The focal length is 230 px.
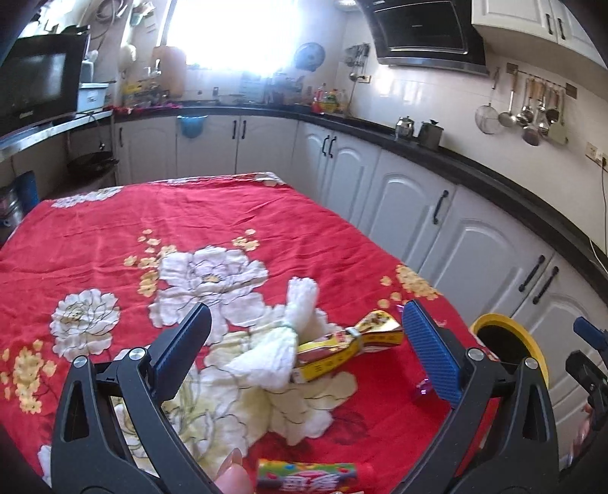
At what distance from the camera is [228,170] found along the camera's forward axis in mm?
1491

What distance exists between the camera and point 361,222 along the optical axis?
3.622 ft

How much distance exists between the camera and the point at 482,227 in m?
0.57

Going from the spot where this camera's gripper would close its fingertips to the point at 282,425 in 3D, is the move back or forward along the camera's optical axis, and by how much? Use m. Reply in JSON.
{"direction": "forward", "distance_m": 0.025}

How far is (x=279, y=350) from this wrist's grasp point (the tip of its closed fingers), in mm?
84

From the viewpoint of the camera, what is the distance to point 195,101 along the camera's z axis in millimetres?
1511

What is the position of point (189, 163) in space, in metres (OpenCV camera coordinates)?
(-0.737, -0.509, 1.324)

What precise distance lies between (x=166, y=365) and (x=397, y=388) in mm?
233

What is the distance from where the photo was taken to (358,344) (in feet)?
0.73

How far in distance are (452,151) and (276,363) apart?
1.42 m

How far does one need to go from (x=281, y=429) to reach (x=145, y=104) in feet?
5.82

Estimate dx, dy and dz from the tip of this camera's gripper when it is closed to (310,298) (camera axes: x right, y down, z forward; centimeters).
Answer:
(0.8, 2.7, 12.1)

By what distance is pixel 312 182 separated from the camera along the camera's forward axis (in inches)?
57.52

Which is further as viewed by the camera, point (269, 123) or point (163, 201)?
point (269, 123)

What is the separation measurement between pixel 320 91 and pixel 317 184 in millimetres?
891

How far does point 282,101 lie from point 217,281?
1951mm

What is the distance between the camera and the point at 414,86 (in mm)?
1190

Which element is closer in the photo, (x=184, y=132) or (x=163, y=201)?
(x=163, y=201)

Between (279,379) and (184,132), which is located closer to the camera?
(279,379)

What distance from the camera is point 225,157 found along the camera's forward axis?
1.43 m

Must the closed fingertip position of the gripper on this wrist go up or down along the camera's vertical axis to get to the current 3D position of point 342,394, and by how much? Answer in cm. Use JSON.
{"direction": "down", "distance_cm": 11.4}

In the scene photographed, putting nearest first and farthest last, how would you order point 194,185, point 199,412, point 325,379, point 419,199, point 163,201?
point 199,412 < point 325,379 < point 163,201 < point 194,185 < point 419,199

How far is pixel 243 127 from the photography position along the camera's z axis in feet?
4.50

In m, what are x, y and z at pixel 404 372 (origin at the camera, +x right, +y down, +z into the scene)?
(0.115, 0.148, 0.219)

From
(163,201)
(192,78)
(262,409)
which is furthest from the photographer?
(192,78)

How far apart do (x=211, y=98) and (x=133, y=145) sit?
82.8 cm

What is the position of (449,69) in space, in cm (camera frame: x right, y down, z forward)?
(88.7, -104.6, 91.6)
